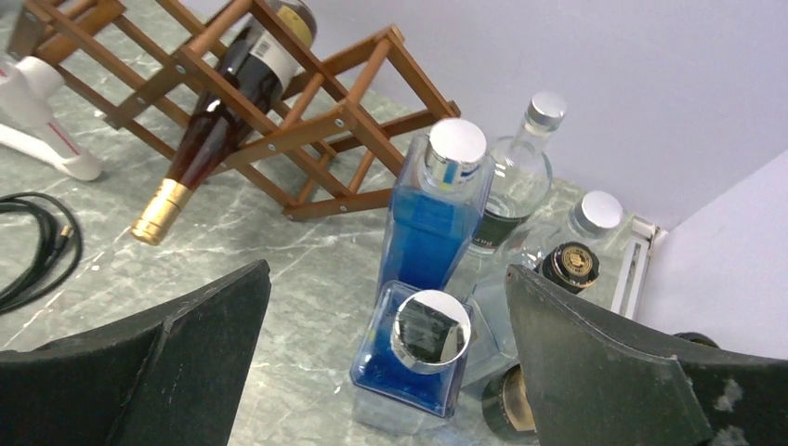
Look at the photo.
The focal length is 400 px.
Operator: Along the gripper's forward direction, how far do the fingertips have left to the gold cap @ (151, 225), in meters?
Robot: 0.158
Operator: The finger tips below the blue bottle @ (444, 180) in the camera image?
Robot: yes
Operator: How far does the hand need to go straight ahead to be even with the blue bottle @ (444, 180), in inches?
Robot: 3.7
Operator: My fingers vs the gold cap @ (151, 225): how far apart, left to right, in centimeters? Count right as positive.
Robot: -23.1
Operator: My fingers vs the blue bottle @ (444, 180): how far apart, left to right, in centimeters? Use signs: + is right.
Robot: 3.2
